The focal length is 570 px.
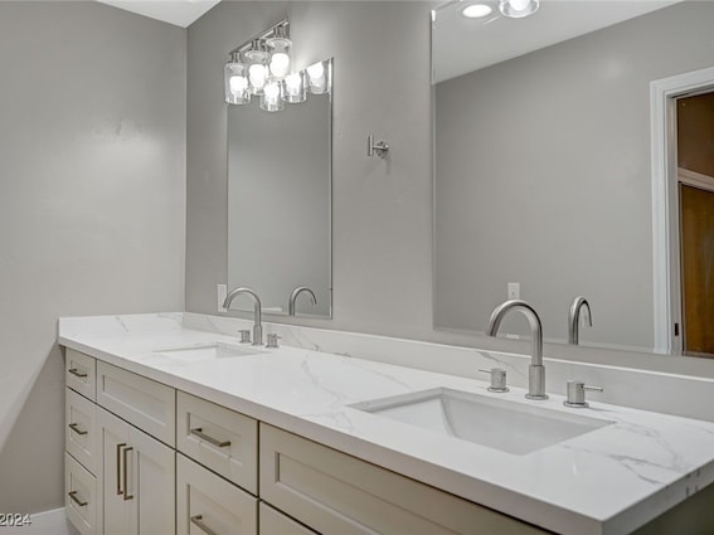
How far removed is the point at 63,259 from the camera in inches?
105

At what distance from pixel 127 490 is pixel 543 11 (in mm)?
1926

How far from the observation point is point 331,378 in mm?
1583

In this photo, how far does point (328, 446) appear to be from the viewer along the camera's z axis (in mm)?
1073

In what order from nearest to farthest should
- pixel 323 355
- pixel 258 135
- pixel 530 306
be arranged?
pixel 530 306, pixel 323 355, pixel 258 135

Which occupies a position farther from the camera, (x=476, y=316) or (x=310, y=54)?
(x=310, y=54)

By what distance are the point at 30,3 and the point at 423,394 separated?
2497 millimetres

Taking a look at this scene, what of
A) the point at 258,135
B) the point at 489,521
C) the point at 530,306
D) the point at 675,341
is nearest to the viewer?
the point at 489,521

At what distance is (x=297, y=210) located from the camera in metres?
2.27

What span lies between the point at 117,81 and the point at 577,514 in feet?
9.34

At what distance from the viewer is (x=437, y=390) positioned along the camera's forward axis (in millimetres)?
1441

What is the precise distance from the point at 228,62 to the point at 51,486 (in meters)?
2.10

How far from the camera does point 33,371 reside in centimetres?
258

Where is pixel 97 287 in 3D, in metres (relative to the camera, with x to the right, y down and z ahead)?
(-1.23, 0.10, 2.75)

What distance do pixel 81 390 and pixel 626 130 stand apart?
2244mm

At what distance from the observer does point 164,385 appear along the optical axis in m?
1.69

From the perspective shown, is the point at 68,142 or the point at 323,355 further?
the point at 68,142

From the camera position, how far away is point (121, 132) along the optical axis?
2.84 m

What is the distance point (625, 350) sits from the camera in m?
1.27

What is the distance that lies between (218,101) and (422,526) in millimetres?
2377

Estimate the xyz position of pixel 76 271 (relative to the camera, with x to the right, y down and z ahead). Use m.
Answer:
(-1.31, 0.02, 2.69)

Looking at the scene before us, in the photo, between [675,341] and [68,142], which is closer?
[675,341]

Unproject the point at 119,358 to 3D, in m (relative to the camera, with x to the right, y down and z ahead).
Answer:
(-0.81, 0.31, 1.98)
